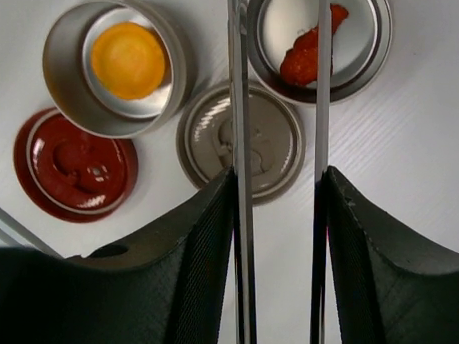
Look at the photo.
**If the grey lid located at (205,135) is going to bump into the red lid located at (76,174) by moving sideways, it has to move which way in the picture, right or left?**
Left

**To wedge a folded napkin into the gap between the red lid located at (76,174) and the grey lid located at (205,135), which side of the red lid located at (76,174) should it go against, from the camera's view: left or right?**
Right

